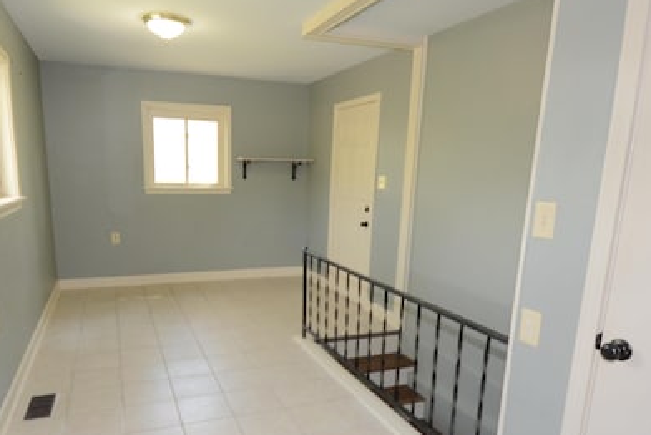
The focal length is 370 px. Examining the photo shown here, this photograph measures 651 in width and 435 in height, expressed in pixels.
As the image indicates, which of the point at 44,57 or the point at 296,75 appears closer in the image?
the point at 44,57

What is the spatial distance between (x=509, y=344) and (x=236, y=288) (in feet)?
10.7

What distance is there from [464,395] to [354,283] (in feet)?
4.83

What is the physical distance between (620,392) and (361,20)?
8.00 feet

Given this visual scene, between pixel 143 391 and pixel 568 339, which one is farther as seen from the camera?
pixel 143 391

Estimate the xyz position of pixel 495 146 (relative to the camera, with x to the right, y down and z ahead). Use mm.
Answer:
(1058, -474, 2679)

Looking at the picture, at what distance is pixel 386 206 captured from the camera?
12.2ft

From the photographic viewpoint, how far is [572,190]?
1364mm

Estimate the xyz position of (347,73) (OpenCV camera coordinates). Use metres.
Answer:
(0.18, -1.57, 4.09)

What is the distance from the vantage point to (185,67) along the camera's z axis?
3775mm

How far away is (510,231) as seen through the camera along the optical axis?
8.70ft

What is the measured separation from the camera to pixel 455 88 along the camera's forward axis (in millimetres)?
2920

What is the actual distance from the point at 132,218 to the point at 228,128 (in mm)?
1562

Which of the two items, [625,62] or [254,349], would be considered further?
[254,349]

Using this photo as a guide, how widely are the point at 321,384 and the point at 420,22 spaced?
2.61 metres

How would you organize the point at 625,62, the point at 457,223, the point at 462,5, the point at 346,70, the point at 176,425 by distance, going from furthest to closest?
the point at 346,70 → the point at 457,223 → the point at 462,5 → the point at 176,425 → the point at 625,62

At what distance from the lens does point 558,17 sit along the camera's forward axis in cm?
135

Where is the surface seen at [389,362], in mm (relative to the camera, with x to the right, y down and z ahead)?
(480, 1232, 3401)

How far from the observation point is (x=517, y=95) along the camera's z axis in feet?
8.26

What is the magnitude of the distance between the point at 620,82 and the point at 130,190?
411 centimetres

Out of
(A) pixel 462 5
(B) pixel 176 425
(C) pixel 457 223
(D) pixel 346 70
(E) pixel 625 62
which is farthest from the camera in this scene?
(D) pixel 346 70

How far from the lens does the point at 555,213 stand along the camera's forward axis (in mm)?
1409

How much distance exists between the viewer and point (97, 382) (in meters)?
2.25
